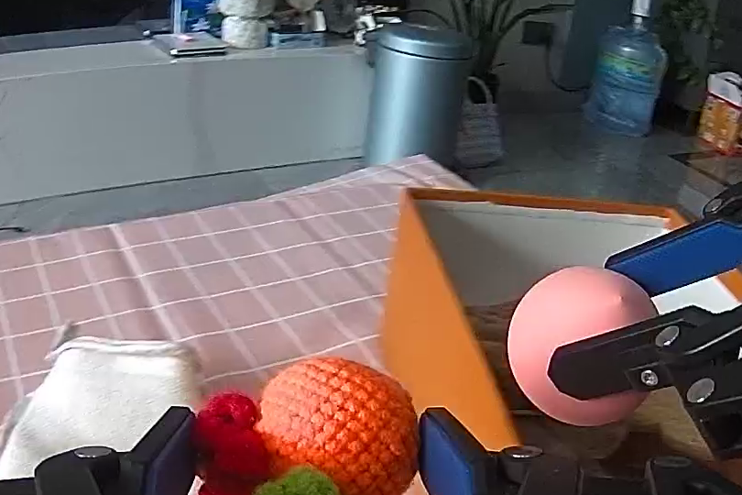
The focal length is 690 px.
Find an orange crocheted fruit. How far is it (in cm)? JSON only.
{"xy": [339, 416], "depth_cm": 13.7}
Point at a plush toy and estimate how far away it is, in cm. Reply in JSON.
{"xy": [303, 466], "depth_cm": 13.6}
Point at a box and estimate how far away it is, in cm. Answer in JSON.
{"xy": [466, 247], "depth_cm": 45.5}
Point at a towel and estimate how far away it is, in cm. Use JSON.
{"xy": [105, 391], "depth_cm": 37.8}
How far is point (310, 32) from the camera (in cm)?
175.3
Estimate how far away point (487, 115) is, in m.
1.882
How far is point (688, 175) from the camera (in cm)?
210.9
